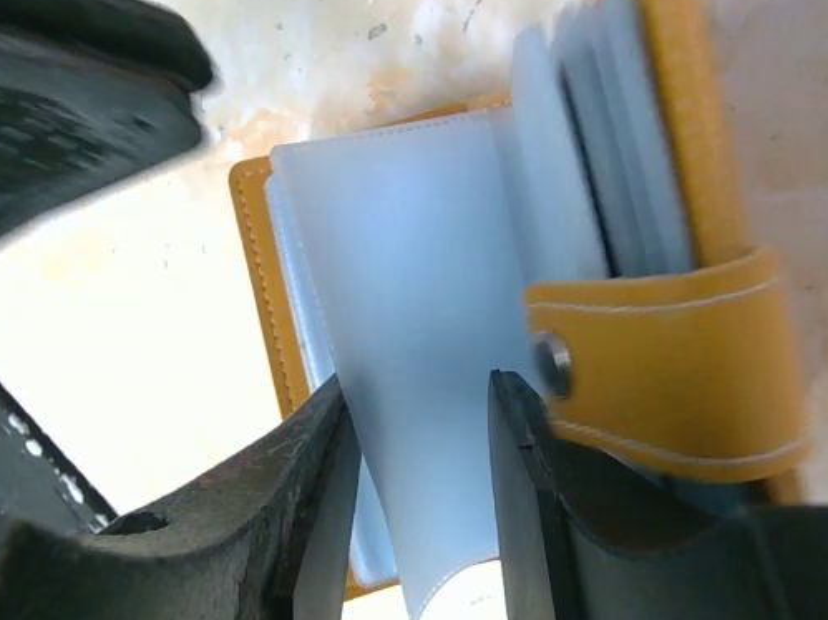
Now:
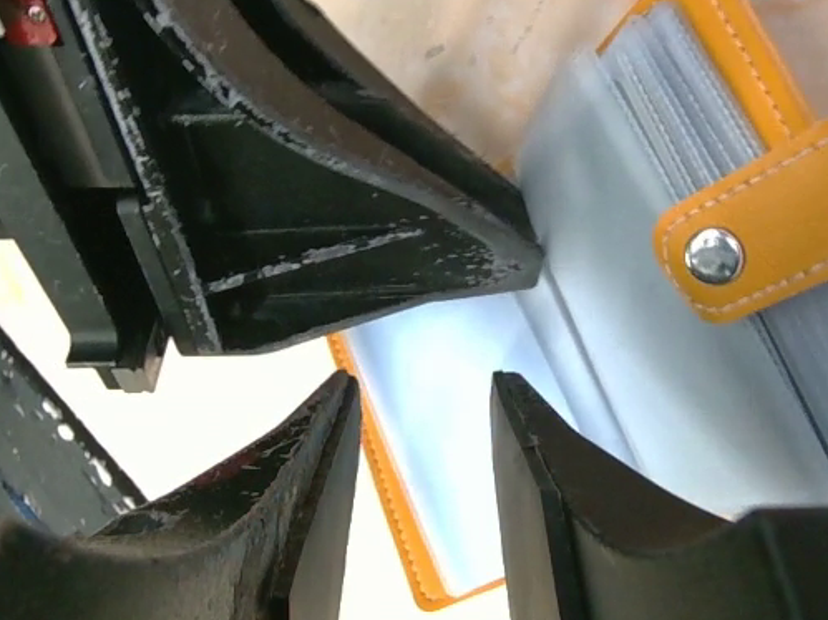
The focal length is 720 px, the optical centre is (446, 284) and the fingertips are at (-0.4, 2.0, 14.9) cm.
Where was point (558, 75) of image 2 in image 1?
[514, 62]
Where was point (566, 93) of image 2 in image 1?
[522, 90]
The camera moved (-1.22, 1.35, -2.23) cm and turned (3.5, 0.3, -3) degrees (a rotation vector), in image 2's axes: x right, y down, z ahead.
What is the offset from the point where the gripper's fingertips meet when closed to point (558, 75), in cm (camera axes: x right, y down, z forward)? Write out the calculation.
Match in image 1: (514, 62)
Lens distortion: small
With the camera's turn undone = (514, 62) rotated by (-3.5, -0.3, 3) degrees = (519, 113)
Disparity in x = 519 - 558 = -39 px
Pixels from centre = 519 - 446 = 73 px
Depth = (focal length * move right - pixels from centre * move ahead) / disparity = (720 * (-1.22) - 73 * (-2.23)) / (-39) = (-878.4 - (-162.79)) / (-39) = -715.61 / (-39) = 18.3 cm
Right of the camera = (x - centre x) * depth / focal length = (558 - 446) * 18.3 / 720 = 2.8 cm
Down from the camera = (y - centre y) * depth / focal length = (75 - 284) * 18.3 / 720 = -5.3 cm
From the fingertips = (right, down, depth) - fingertips = (2.8, -5.3, 18.3) - (-0.4, 2.0, 14.9) = (3.2, -7.3, 3.4) cm
Would closing now pinch that exact spot? no
